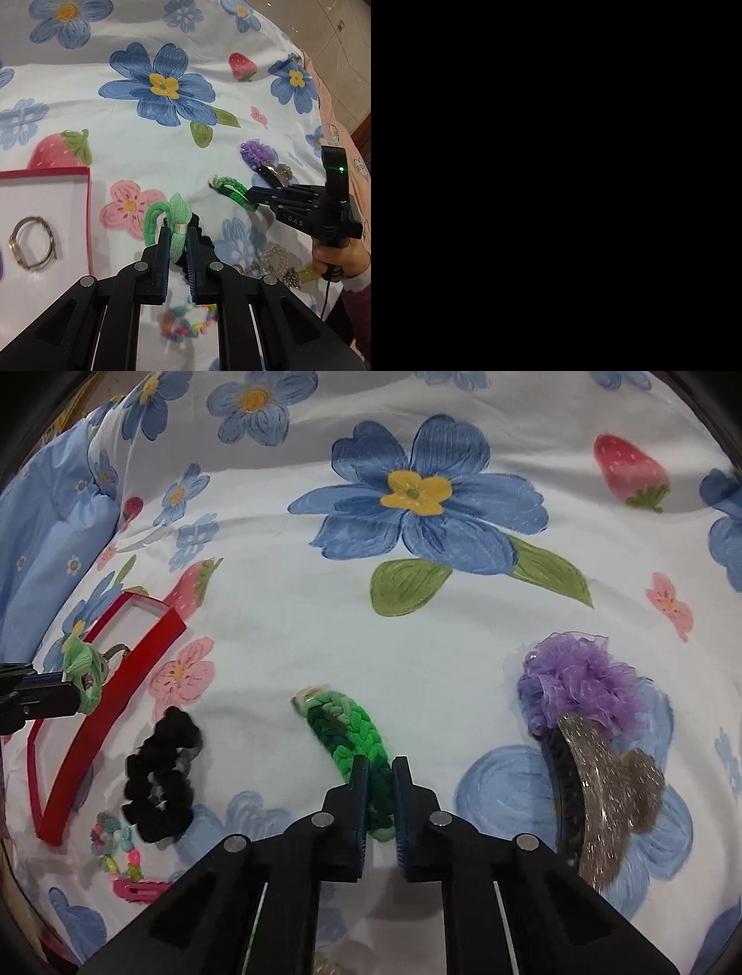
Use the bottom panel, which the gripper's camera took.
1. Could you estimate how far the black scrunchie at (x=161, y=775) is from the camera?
about 12.8 centimetres
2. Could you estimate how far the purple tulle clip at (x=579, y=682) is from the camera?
about 12.3 centimetres
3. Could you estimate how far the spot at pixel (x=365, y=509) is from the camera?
about 25.6 centimetres
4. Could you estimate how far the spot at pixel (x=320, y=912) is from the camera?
about 10.3 centimetres
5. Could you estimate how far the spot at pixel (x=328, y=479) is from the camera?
about 28.5 centimetres
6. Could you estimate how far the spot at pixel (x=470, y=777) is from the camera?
about 13.0 centimetres
